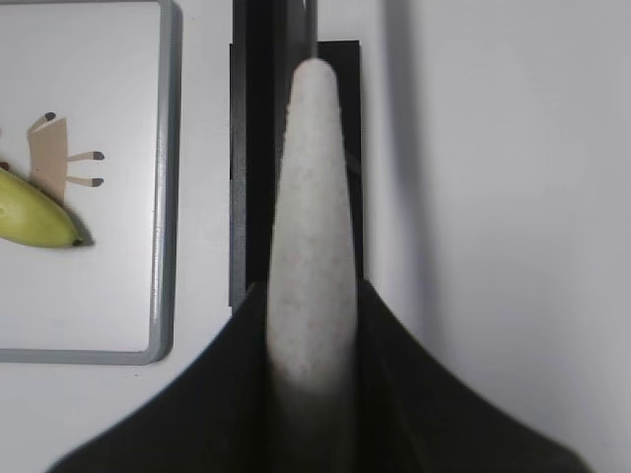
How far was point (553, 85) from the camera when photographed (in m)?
0.284

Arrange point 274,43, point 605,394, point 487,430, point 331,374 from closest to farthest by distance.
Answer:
point 487,430 → point 331,374 → point 274,43 → point 605,394

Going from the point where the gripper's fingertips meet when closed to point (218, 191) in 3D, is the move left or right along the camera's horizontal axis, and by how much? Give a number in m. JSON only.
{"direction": "left", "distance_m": 0.058}

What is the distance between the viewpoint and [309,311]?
0.288 feet

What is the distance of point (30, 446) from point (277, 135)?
0.831 ft

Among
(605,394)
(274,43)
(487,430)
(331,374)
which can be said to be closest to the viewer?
(487,430)

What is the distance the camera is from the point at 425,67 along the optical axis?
288 millimetres

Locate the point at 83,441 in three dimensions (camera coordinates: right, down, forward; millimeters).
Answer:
(-135, 129, 282)

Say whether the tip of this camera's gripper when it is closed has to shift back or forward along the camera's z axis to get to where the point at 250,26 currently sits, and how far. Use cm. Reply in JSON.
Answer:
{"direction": "forward", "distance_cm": 4.3}

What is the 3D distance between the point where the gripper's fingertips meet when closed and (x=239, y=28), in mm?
104

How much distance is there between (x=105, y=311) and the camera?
281 millimetres

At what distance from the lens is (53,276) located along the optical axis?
284 millimetres

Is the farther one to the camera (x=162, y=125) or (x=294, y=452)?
(x=162, y=125)

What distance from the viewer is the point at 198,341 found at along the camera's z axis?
28.3 centimetres

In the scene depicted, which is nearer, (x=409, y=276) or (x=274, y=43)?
(x=274, y=43)

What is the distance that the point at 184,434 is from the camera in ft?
0.204

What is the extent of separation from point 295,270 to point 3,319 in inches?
10.55

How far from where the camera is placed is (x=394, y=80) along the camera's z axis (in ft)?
0.947

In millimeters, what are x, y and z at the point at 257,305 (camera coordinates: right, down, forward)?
(-13, 18, 102)

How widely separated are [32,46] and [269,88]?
214 millimetres

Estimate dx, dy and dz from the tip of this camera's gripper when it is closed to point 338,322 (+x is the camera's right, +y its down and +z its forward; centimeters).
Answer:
(0.5, -0.6, -3.3)

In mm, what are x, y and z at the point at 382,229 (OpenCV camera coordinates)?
(38, 6, 283)

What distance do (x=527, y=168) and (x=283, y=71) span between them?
179mm

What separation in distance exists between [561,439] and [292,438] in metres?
0.249

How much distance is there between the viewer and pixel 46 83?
29.3 cm

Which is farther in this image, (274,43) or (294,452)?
(274,43)

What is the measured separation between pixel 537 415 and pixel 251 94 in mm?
236
